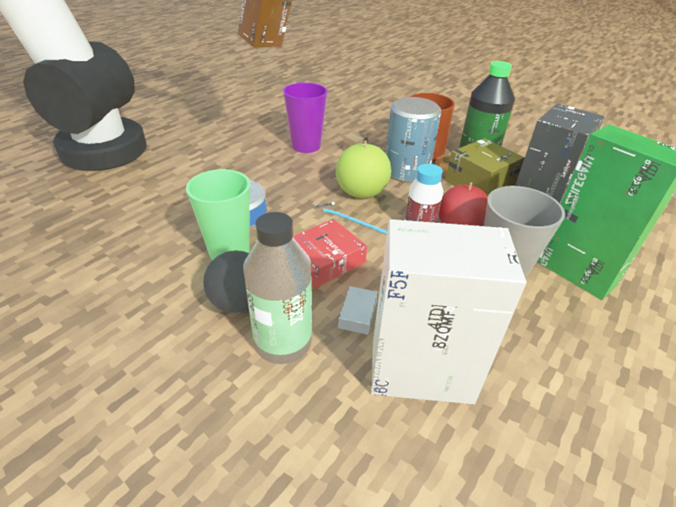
Question: How much distance separates the camera from the bottle near <279, 291>, in centimeters?
Answer: around 37.0 centimeters

Question: Which is the closer of the two, the spot at pixel <189, 77> or the box near <610, 208>?
Answer: the box near <610, 208>

Question: Can you tell how far the can near <411, 136> is from the camera, in centimeters?
Answer: around 64.7 centimeters

